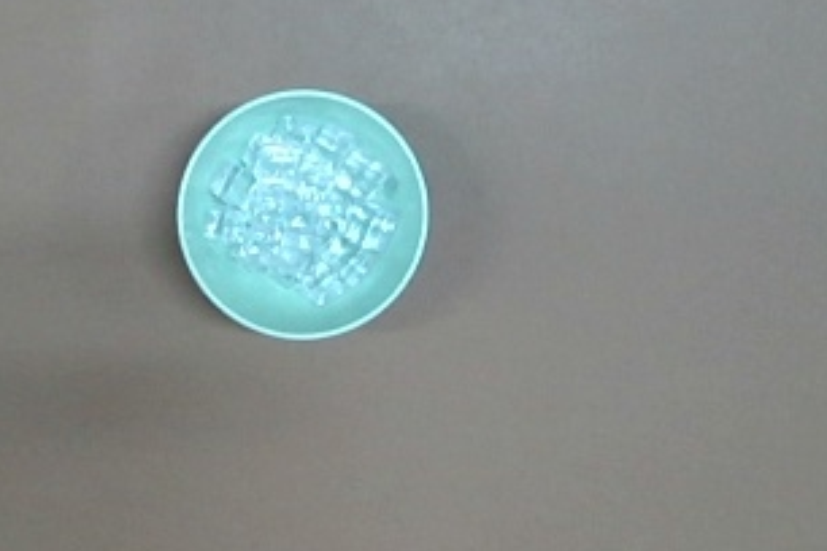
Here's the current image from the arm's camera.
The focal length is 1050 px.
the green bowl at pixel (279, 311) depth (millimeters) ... 591
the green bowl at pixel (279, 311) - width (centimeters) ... 14
